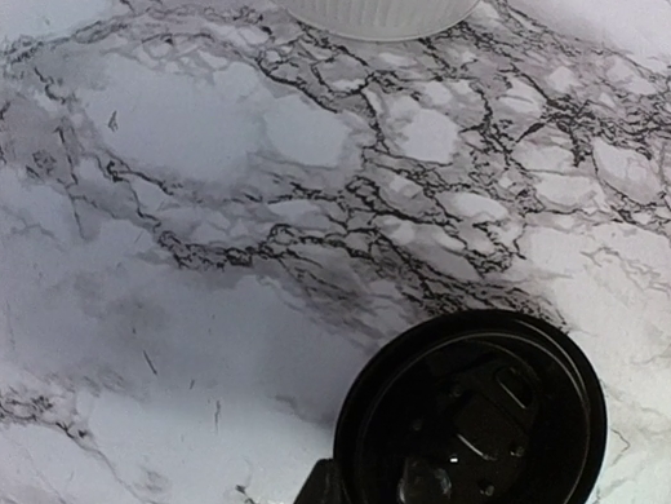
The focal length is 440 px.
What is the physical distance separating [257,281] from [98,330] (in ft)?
0.21

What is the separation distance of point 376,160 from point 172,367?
10.3 centimetres

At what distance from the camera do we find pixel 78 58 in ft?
0.51

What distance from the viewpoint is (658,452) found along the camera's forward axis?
0.14m

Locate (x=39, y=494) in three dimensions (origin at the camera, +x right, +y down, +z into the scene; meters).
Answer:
(-0.129, 0.102, 0.138)

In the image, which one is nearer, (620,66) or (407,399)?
(407,399)

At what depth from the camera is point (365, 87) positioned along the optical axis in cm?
15.5

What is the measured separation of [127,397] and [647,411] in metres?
0.21

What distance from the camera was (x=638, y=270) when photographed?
150 millimetres

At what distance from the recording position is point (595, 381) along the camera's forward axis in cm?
11.9

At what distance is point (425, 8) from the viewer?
138 mm

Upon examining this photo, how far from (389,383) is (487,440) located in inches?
1.59

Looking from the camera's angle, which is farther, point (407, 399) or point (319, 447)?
point (319, 447)

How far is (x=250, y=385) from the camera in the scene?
0.14 meters

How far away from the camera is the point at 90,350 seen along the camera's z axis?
0.14 meters

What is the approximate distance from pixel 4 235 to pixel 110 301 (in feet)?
0.20

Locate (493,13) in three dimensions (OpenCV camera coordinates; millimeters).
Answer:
(66, -103, 159)

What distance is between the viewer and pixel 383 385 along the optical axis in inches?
4.77

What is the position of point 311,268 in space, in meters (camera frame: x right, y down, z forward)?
(-0.008, 0.005, 0.148)

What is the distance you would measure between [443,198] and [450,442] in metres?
0.08
